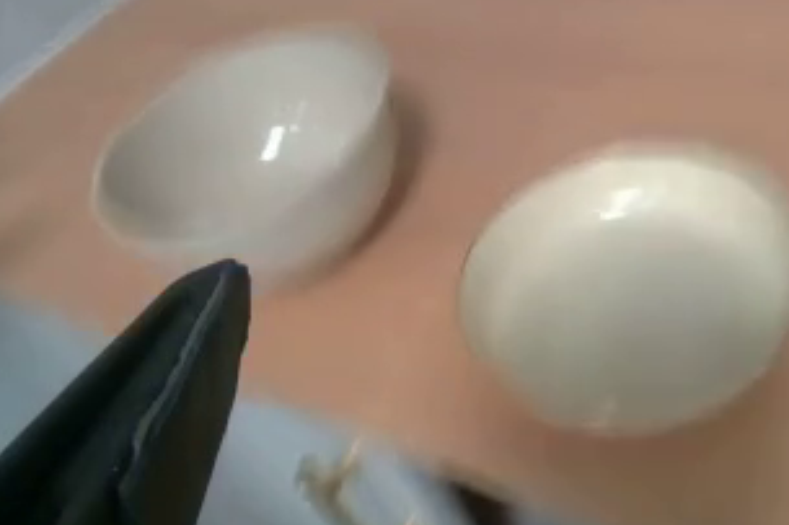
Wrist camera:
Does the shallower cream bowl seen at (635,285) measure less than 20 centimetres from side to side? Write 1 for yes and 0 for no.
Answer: 1
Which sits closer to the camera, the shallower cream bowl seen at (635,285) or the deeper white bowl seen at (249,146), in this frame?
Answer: shallower cream bowl
